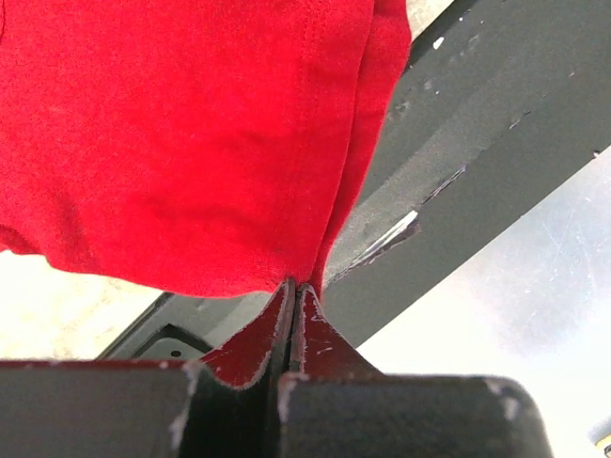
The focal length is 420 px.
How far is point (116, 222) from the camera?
0.672ft

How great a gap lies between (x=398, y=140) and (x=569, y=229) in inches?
5.31

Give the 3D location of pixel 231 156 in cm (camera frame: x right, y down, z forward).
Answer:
(-3.4, -3.4, 19.7)

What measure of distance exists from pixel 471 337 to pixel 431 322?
3.9cm

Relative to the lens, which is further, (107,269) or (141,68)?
(107,269)

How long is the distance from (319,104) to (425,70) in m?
0.054

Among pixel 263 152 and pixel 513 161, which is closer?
pixel 263 152

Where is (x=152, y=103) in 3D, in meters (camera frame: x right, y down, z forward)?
(-0.066, -0.054, 0.183)

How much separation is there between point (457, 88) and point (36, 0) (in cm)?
18.1

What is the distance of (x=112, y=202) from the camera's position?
0.201 m

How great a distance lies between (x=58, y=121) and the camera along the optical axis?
18.3 cm

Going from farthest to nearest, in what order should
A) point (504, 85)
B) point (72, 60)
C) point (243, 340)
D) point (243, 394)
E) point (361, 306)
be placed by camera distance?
1. point (361, 306)
2. point (504, 85)
3. point (72, 60)
4. point (243, 340)
5. point (243, 394)

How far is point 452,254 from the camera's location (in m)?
0.254

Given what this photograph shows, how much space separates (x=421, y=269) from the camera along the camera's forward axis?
0.257 meters

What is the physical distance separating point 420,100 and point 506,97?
0.045 meters

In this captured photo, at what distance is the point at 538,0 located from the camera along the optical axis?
0.187 meters

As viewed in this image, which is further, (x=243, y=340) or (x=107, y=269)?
(x=107, y=269)

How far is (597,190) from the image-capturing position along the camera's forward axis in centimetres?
24.5

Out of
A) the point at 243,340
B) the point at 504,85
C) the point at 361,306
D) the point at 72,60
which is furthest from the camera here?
the point at 361,306

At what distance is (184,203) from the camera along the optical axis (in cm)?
20.3

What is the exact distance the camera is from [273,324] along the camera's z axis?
101 millimetres

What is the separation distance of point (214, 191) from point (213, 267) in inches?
1.50

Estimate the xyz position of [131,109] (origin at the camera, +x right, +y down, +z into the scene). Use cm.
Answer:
(-7.5, -5.2, 18.4)
